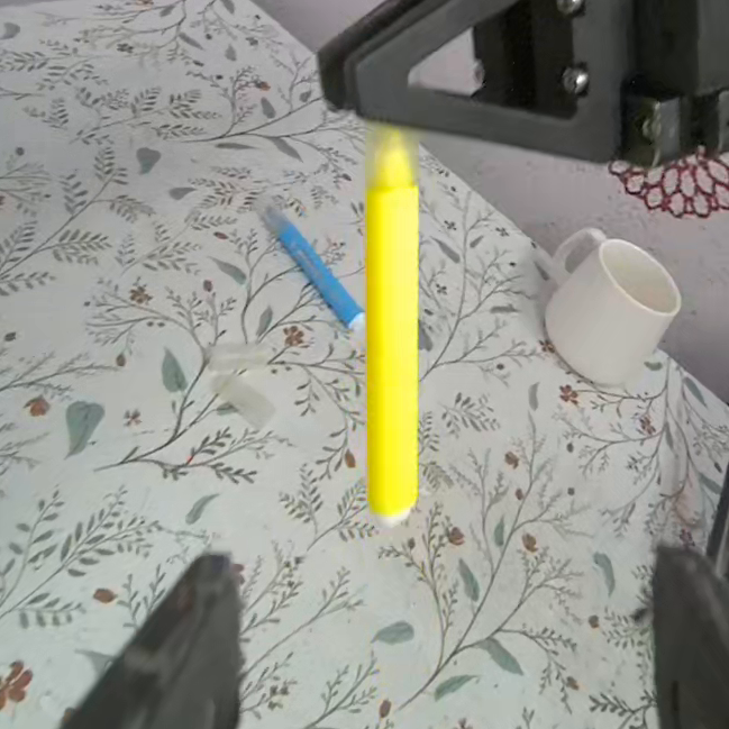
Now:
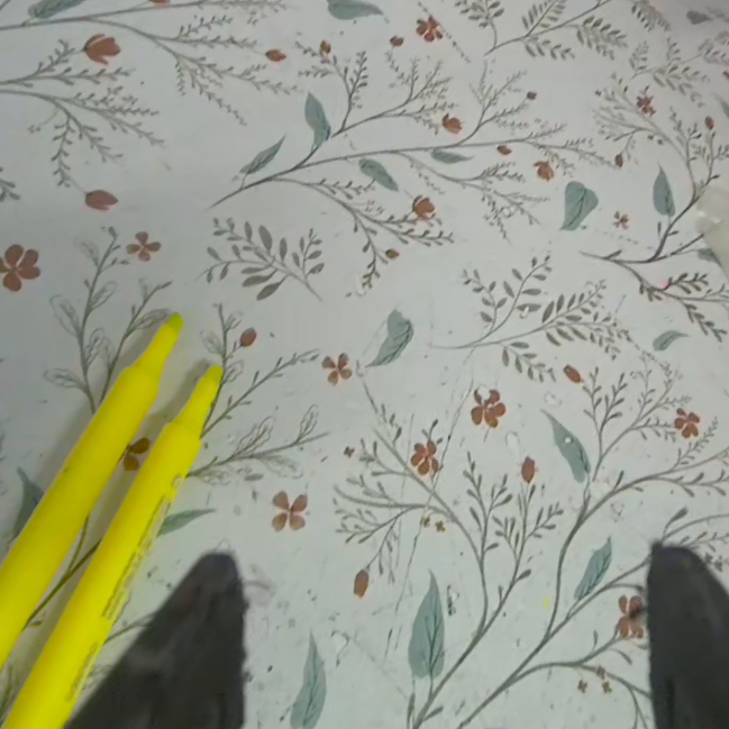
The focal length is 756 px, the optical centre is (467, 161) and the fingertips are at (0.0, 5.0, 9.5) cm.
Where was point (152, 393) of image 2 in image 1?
out of view
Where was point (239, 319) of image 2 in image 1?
out of view
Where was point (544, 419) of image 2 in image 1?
[80, 658]
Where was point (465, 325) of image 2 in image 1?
out of view
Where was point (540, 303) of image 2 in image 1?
[56, 543]
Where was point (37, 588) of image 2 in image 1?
out of view
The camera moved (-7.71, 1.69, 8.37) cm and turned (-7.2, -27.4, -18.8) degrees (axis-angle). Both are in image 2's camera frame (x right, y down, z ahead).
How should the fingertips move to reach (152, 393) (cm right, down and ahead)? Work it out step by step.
Match in image 1: out of view, so can't triangulate
Depth ≈ 26.6 cm
Right of the camera ≈ -11.0 cm
Down from the camera ≈ 7.7 cm
Offset = (right, down, depth) − fingertips = (-11.0, 7.7, 26.6) − (0.0, 5.0, 9.5) = (-11.0, 2.7, 17.1) cm
Between the fingers? no
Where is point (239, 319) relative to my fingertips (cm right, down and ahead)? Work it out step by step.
Match in image 1: out of view, so can't triangulate
Depth ≈ 29.9 cm
Right of the camera ≈ -9.0 cm
Down from the camera ≈ 5.9 cm
Offset = (right, down, depth) − fingertips = (-9.0, 5.9, 29.9) − (0.0, 5.0, 9.5) = (-9.0, 0.9, 20.4) cm
Between the fingers? no
